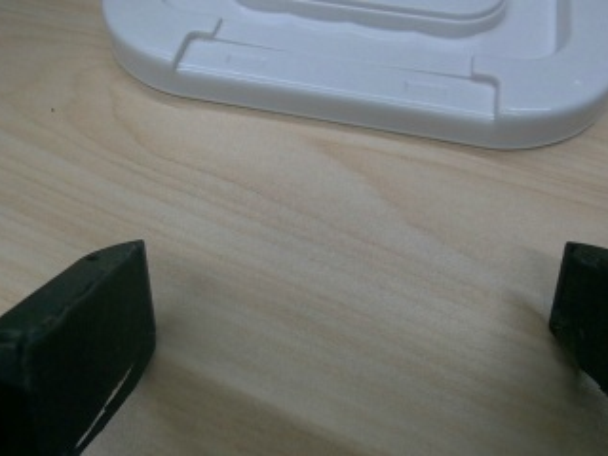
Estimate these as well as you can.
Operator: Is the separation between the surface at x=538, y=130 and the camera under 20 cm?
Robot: Yes
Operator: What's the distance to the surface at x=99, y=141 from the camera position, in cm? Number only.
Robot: 12.4
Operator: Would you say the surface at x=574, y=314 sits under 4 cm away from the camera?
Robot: No
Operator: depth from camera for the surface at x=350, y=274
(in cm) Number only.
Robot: 10.2
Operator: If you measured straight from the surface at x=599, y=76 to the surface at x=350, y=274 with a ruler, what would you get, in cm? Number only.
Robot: 9.1
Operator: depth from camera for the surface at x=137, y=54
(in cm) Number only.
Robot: 12.6
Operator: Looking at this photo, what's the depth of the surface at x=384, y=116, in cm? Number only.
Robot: 11.9
